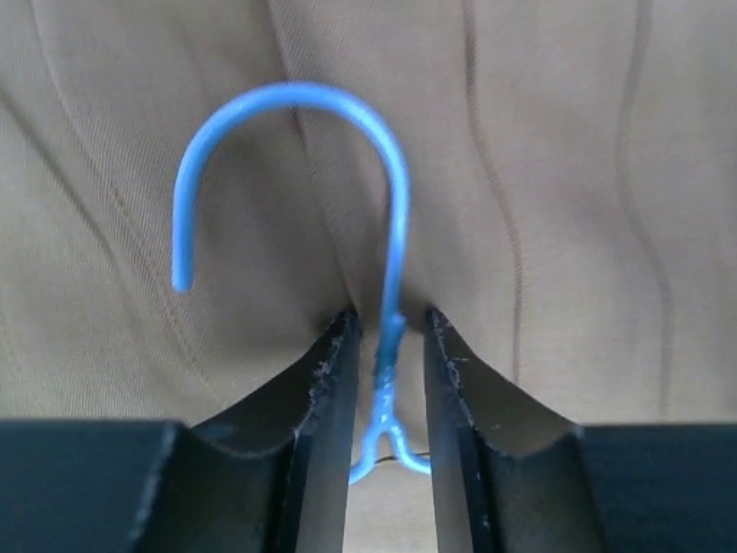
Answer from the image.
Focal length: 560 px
**Along the viewing direction, how far away is the spot at (323, 503)? Answer in a sentence.**
From where the picture was taken, the spot at (323, 503) is about 3.4 inches away.

**closest to cam between the spot at (25, 386) and the spot at (331, 336)? Answer in a sentence.**
Of the spot at (25, 386) and the spot at (331, 336), the shallower in depth is the spot at (331, 336).

**i need the depth for the spot at (408, 360)
Answer in a sentence.**
The picture puts the spot at (408, 360) at a depth of 6.2 inches.

**Compute the depth of the spot at (410, 137) in camera coordinates. Answer in a sentence.**
From the viewpoint of this photo, the spot at (410, 137) is 5.3 inches away.

**Could you estimate how far the spot at (563, 20) is from the camera? Answer in a sentence.**
The depth at the spot at (563, 20) is 5.1 inches.

**So how far away from us is the spot at (726, 74) in this picture? Answer in a sentence.**
Looking through the camera, the spot at (726, 74) is about 5.5 inches away.

